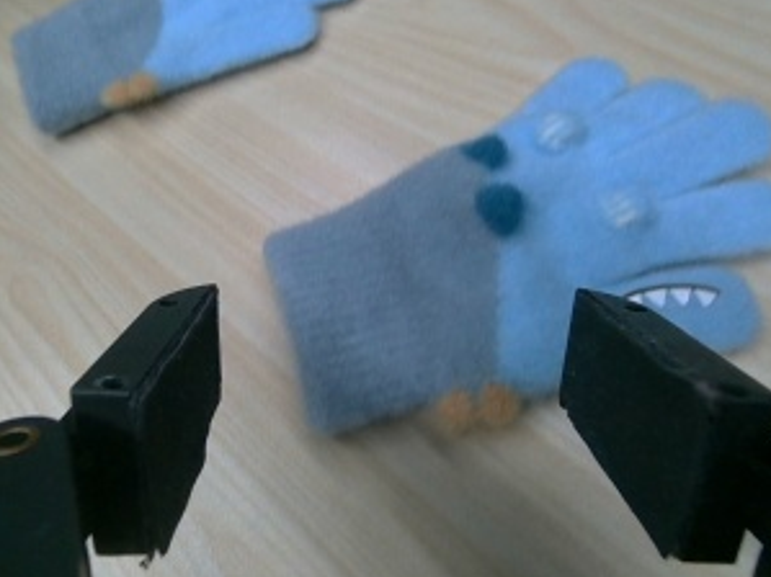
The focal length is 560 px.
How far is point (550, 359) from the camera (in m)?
0.124
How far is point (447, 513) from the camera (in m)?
0.124
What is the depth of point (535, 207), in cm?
13.8
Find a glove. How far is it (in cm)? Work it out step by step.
Position in the image: (586, 197)
Edges: (286, 322), (733, 180)
Apparent size = √((733 − 286)² + (322 − 180)²) = 469 px
True size ≈ 12.1 cm
Distance = focal length × true size / apparent size = 560 × 12.1 / 469 = 14.4 cm
